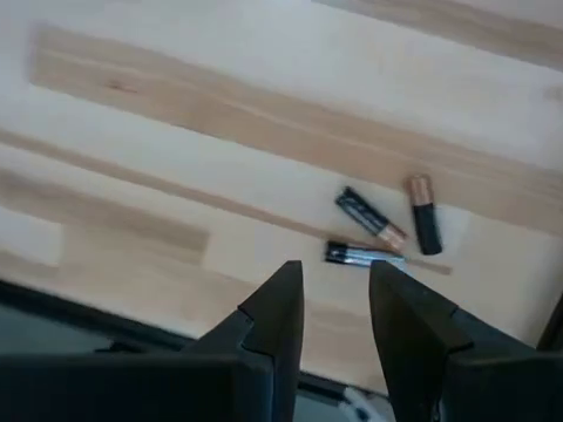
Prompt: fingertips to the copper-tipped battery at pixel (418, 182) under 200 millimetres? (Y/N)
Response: Y.

